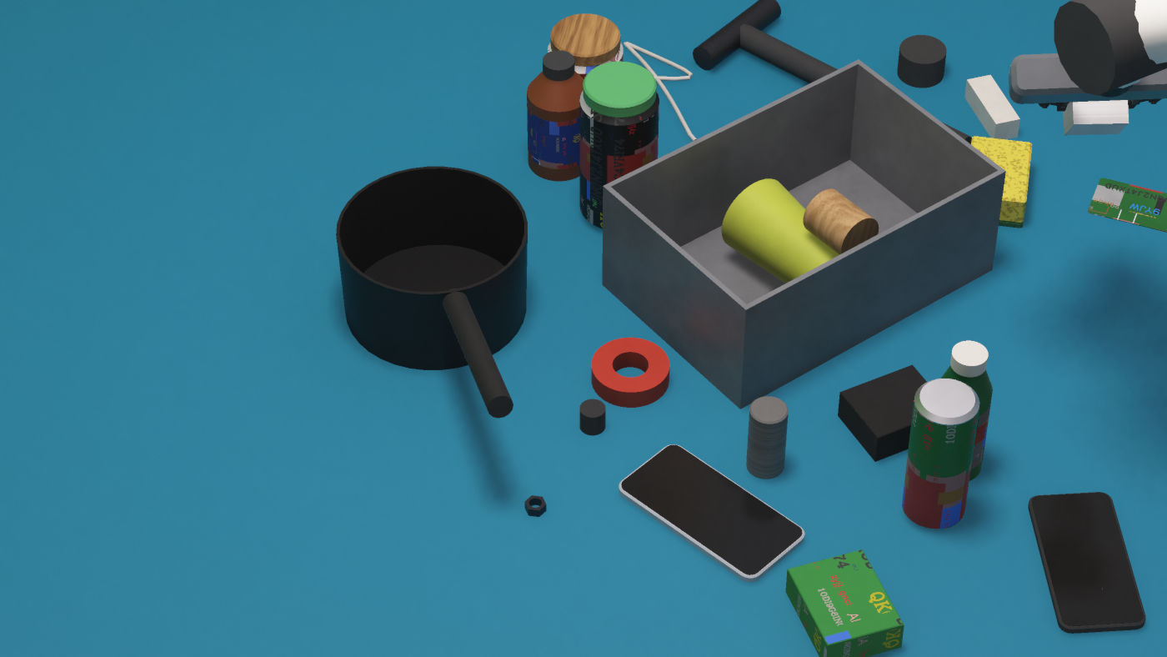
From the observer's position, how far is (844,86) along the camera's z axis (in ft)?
8.589

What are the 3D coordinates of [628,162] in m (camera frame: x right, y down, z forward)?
(0.041, -0.151, 2.557)

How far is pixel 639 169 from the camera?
2.502 metres

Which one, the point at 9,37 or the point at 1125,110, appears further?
the point at 9,37

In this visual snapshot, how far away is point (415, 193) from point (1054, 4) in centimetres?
74.1

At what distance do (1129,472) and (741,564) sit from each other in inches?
14.01

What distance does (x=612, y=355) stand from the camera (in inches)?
97.44

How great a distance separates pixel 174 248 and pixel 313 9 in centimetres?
37.7

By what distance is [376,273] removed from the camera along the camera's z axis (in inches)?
101.32

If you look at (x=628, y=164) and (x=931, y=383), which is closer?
(x=931, y=383)

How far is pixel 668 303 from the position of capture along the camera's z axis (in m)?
2.478

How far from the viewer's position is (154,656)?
225.3 centimetres

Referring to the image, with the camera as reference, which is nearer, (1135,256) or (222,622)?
(222,622)

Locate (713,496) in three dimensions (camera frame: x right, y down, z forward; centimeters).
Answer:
(11.0, 14.2, 236.8)

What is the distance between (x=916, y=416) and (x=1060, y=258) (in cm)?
38.6

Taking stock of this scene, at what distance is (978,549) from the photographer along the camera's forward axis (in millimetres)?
2336

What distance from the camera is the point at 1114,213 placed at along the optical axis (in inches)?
103.93
